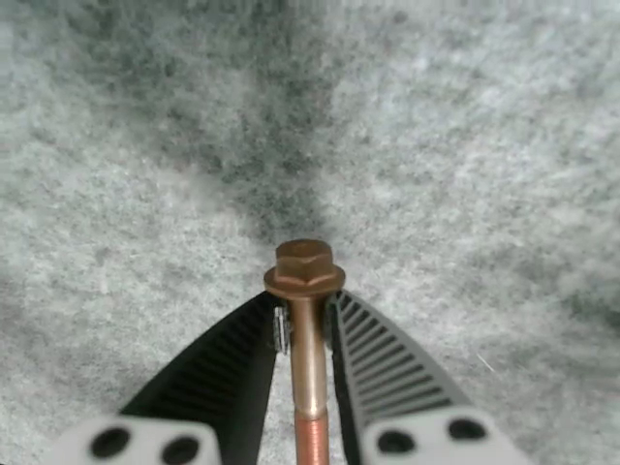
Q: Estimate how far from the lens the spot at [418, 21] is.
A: The range from the camera to the spot at [418, 21] is 10.3 centimetres.
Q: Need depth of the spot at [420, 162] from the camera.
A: From where the picture was taken, the spot at [420, 162] is about 12.2 centimetres away.
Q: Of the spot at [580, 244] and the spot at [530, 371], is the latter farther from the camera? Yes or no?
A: yes
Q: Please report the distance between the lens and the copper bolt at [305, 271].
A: The depth of the copper bolt at [305, 271] is 11.6 centimetres.
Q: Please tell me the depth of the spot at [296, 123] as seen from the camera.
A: From where the picture was taken, the spot at [296, 123] is about 11.8 centimetres away.
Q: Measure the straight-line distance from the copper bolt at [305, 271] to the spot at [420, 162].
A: The distance from the copper bolt at [305, 271] to the spot at [420, 162] is 4.4 centimetres.
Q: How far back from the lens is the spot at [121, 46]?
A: The depth of the spot at [121, 46] is 11.1 centimetres.
